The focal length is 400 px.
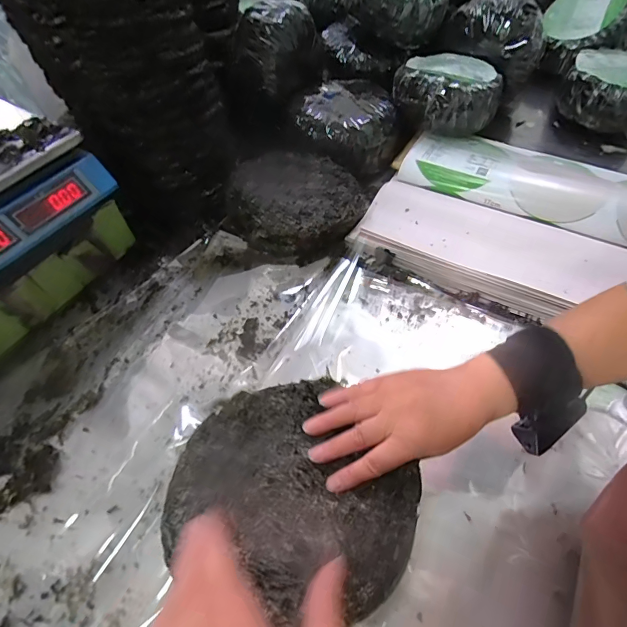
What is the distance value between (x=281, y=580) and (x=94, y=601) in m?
0.218

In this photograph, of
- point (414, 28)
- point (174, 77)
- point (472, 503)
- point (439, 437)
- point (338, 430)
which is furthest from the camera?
point (414, 28)

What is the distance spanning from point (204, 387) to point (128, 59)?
400 millimetres

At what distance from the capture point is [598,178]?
2.080ft

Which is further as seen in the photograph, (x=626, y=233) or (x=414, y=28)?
(x=414, y=28)

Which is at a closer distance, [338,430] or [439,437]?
[439,437]

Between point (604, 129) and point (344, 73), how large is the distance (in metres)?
0.543

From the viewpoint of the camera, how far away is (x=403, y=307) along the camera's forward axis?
56.0 cm

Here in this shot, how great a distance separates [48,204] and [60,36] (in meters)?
0.183

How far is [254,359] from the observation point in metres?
0.529

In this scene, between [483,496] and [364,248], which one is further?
[364,248]

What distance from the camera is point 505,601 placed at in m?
0.347

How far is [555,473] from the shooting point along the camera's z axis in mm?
402

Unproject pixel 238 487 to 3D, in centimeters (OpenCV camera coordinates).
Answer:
(-5.8, 14.2, 32.3)

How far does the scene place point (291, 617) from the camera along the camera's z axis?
0.259 m

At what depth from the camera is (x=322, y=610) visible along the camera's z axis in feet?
0.650

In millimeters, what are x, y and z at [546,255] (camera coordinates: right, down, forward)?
(361, -89, 577)

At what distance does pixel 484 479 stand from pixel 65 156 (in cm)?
61.8

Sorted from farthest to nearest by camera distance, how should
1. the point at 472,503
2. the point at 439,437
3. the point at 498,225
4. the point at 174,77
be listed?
the point at 498,225, the point at 174,77, the point at 472,503, the point at 439,437

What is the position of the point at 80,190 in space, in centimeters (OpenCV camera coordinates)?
(-27.9, -14.7, 54.2)

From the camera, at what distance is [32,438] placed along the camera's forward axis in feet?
1.591

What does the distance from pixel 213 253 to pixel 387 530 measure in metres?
0.488

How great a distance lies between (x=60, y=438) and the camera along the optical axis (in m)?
0.481
